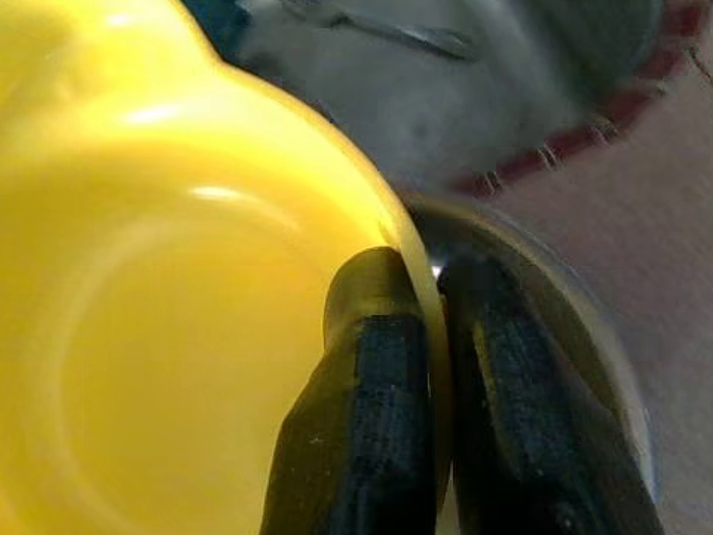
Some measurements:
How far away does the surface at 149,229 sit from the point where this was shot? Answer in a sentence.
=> The distance from the camera to the surface at 149,229 comes out to 5.6 inches.
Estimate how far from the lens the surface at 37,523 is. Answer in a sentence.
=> The surface at 37,523 lies at roughly 5.5 inches from the camera.
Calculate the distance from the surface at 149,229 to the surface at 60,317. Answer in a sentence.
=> The surface at 149,229 and the surface at 60,317 are 1.2 inches apart.
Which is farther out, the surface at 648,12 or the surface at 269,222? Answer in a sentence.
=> In this photo, of the surface at 648,12 and the surface at 269,222, the more distant one is the surface at 648,12.
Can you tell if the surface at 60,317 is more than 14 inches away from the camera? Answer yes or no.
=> No.
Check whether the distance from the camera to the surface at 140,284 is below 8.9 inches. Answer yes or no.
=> Yes.
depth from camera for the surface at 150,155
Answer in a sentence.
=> The distance between the lens and the surface at 150,155 is 5.3 inches.
